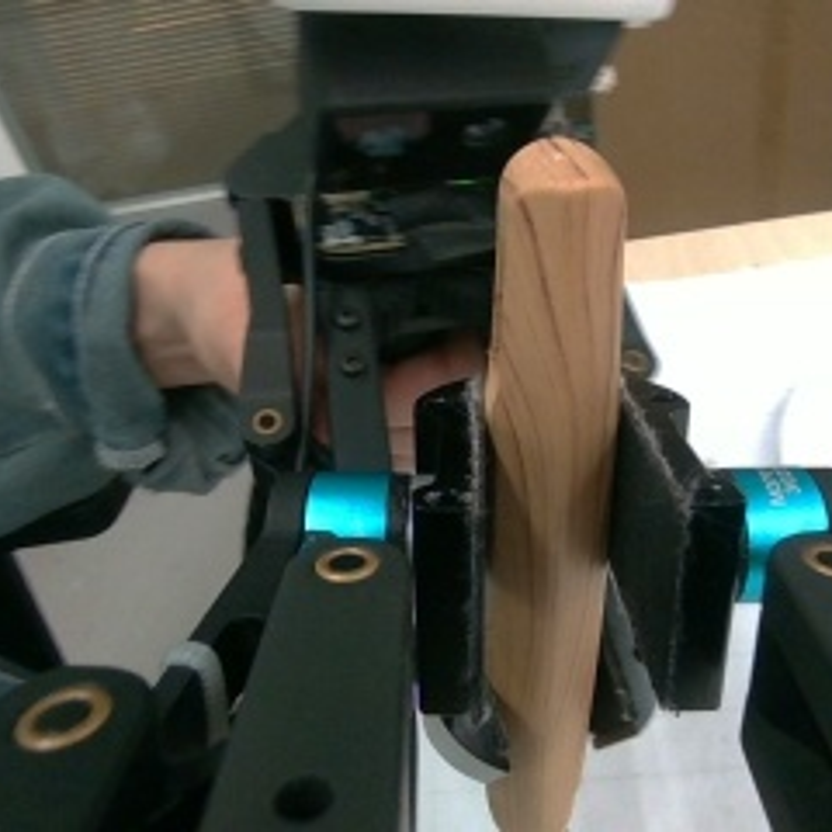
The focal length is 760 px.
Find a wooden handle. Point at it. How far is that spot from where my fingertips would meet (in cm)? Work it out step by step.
Where the fingertips would meet: at (528, 458), depth ≈ 11.2 cm
Wooden handle: at (559, 275), depth ≈ 8.0 cm
Forward = object depth - fingertip depth = 8.0 - 11.2 = -3.2 cm
Right of the fingertips ≈ 0.1 cm
Down from the fingertips ≈ -2.1 cm
Straight-line distance = sqrt(forward^2 + right^2 + down^2) = sqrt((-3.2)^2 + 0.1^2 + (-2.1)^2) = 3.8 cm
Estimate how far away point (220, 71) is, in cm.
229.8
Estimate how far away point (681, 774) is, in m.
0.234
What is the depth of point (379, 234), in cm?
15.9
